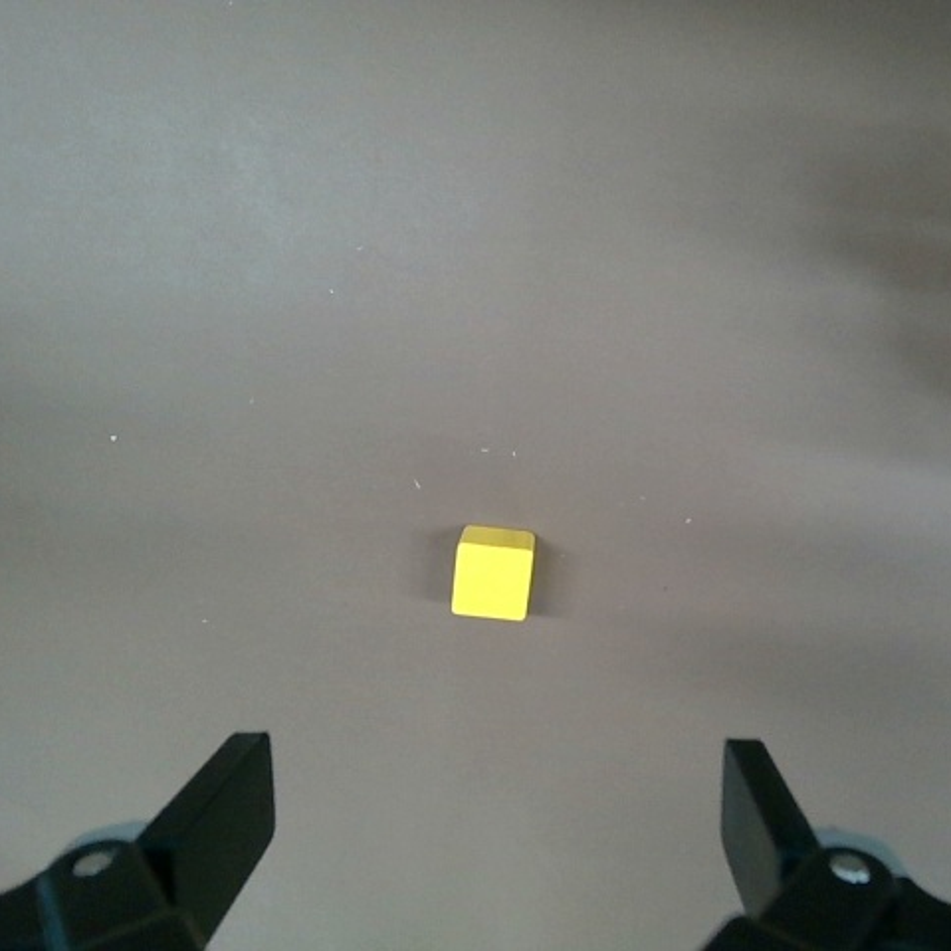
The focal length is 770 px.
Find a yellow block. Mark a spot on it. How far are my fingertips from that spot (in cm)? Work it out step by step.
Where the fingertips would meet: at (505, 757), depth ≈ 16.4 cm
Yellow block: at (496, 555), depth ≈ 49.5 cm
Forward = object depth − fingertip depth = 49.5 − 16.4 = 33.1 cm
Right of the fingertips ≈ -2.8 cm
Down from the fingertips ≈ -1.0 cm
Distance = √(forward² + right² + down²) = √(33.1² + (-2.8)² + (-1.0)²) = 33.2 cm
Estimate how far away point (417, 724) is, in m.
0.577
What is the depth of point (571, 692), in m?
0.569
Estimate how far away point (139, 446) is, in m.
0.544
